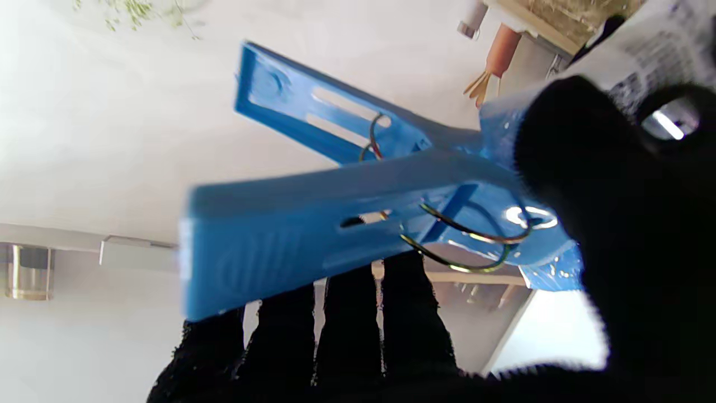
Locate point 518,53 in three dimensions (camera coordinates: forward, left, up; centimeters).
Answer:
(69.9, -39.4, 33.8)

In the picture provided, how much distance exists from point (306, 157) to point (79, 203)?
40.4 cm

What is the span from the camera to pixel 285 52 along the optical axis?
0.54 meters

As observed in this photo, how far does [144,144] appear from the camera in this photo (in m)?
0.52

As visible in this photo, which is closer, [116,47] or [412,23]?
[116,47]

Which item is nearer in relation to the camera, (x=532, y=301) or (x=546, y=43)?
(x=546, y=43)

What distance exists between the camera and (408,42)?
1.990ft

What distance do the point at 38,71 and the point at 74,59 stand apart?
0.05m

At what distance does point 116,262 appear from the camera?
0.58 meters

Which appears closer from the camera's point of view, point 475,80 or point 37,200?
point 37,200

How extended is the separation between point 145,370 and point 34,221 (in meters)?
0.39

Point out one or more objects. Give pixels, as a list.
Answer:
- blue clip (335, 224)

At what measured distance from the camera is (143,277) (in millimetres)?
607

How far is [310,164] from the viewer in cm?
63.2

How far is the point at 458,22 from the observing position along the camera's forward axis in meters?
0.63

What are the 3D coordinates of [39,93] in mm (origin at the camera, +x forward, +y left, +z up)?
(451, 464, 160)

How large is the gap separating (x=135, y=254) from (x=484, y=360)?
1104mm

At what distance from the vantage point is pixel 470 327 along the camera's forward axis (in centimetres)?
97.0
